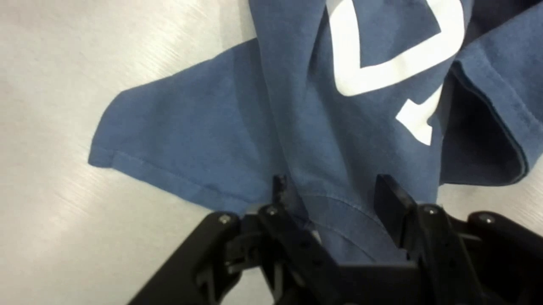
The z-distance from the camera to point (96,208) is 24.3 centimetres.
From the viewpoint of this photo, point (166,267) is 9.3 centimetres away.
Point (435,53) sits 17.2 centimetres from the camera.
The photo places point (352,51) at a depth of 18.1 centimetres.
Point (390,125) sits 17.8 centimetres from the camera.
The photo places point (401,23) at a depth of 17.9 centimetres.
